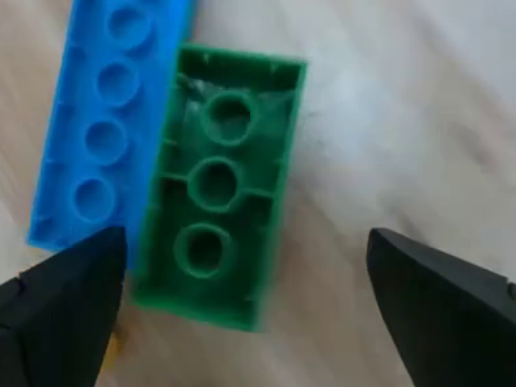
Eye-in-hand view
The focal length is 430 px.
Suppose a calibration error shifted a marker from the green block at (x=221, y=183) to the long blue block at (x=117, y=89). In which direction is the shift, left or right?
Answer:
left
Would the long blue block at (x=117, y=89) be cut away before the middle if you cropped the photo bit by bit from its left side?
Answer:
yes
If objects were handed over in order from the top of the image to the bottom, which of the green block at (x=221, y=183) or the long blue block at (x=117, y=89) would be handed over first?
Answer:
the long blue block
